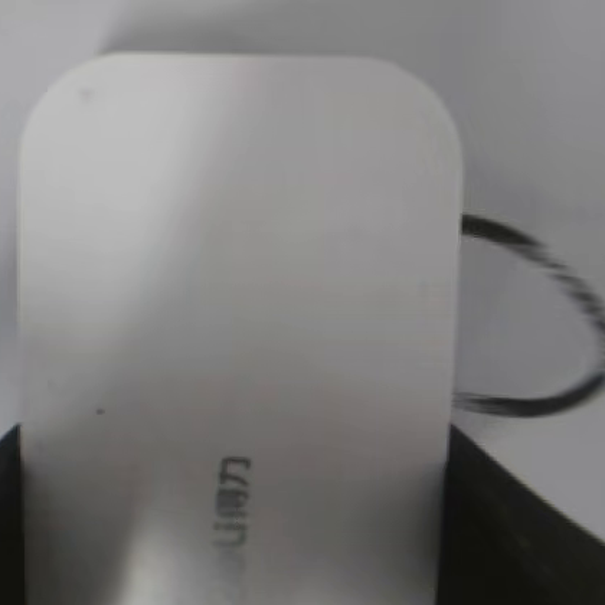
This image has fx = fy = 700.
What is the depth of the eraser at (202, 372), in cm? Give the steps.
True size ~ 5.8 cm
Edge pixels: (23, 372), (453, 372)
Apparent size = 453 - 23 = 430 px
Distance from the camera = focal length * true size / apparent size = 700 * 5.8 / 430 = 9.4 cm
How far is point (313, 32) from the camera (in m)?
0.123
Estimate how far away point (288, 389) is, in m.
0.096
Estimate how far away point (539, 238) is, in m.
0.128
